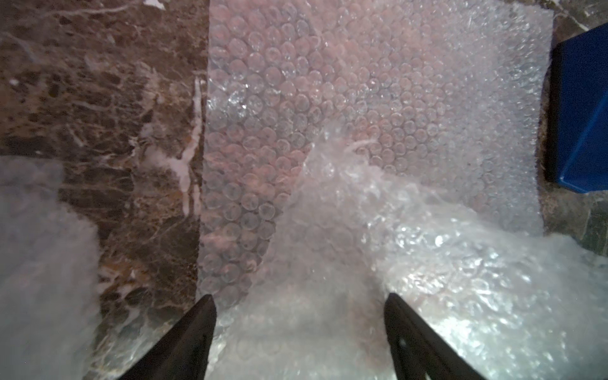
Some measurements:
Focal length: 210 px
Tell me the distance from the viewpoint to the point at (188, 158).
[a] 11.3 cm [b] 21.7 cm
a
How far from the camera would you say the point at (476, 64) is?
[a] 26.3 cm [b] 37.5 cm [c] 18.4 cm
c
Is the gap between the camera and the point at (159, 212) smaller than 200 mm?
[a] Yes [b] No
a
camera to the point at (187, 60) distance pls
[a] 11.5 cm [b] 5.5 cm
a
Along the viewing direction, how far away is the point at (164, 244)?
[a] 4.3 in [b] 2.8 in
a
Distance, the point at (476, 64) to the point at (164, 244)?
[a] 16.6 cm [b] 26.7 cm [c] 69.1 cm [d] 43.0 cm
b
